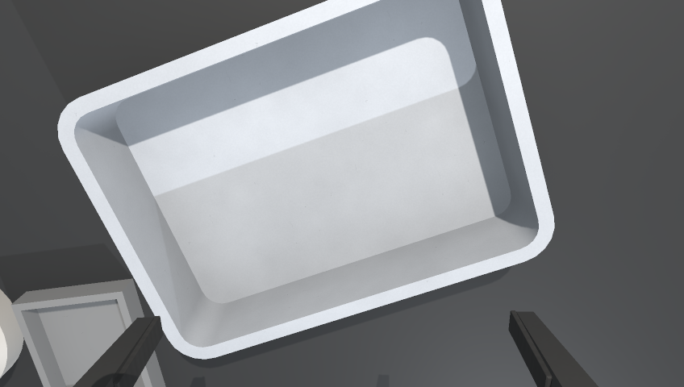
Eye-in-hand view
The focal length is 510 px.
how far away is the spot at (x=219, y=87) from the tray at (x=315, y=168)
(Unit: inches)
2.7
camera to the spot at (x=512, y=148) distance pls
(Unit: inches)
10.1
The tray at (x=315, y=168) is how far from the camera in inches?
11.5
